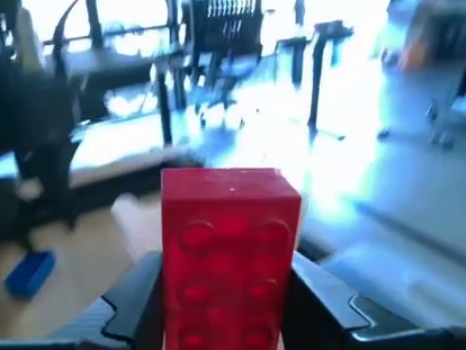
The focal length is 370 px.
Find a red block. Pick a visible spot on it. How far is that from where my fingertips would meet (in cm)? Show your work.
Where the fingertips would meet: pixel (217, 266), depth ≈ 10.9 cm
Red block: pixel (231, 270), depth ≈ 8.5 cm
Ahead = object depth - fingertip depth = 8.5 - 10.9 = -2.4 cm
Right of the fingertips ≈ 0.1 cm
Down from the fingertips ≈ -0.3 cm
Distance = √(ahead² + right² + down²) = √((-2.4)² + 0.1² + (-0.3)²) = 2.4 cm
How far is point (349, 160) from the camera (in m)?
2.682
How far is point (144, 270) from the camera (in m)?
0.090
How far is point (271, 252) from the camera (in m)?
0.083
